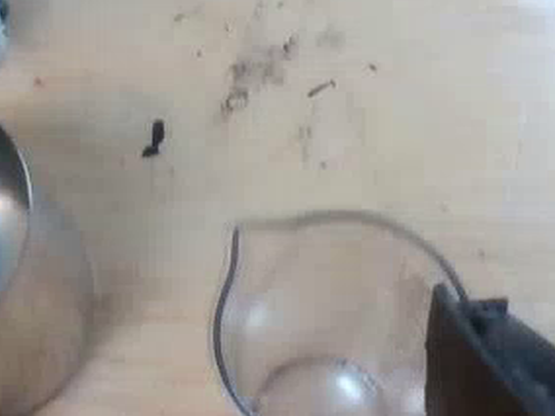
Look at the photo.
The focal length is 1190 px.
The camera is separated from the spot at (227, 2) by 16 inches.
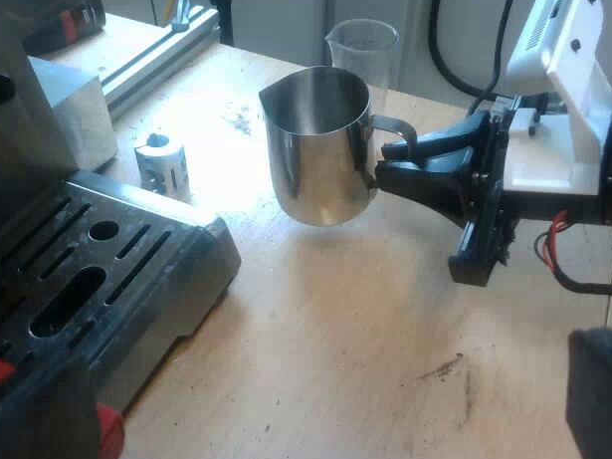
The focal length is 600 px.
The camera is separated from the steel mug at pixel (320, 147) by 15 inches.
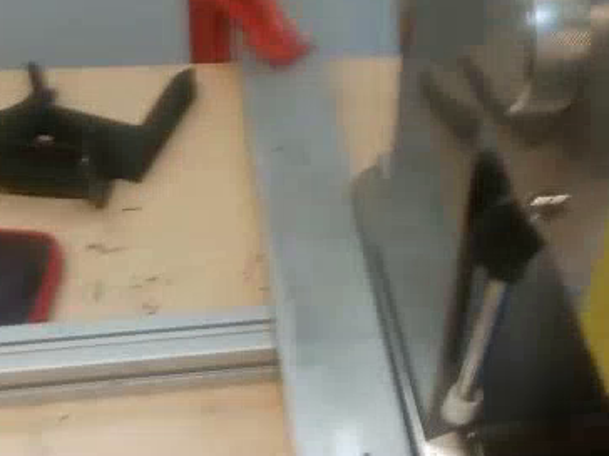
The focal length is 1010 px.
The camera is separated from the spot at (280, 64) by 25 inches.
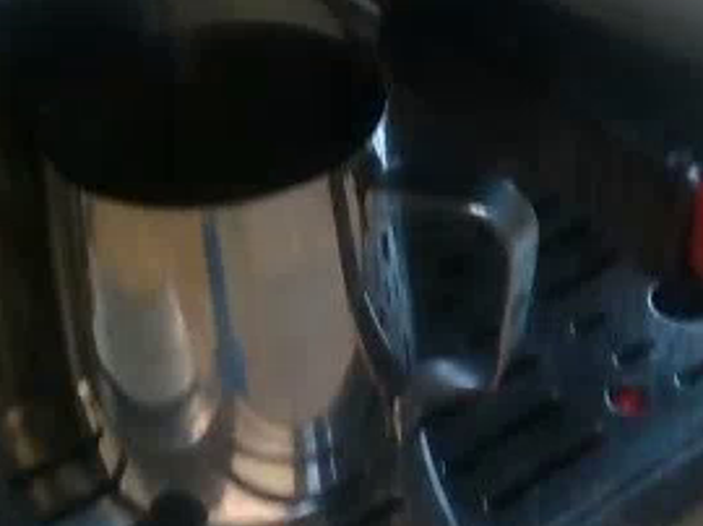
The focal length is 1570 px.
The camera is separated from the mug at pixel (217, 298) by 13 inches.
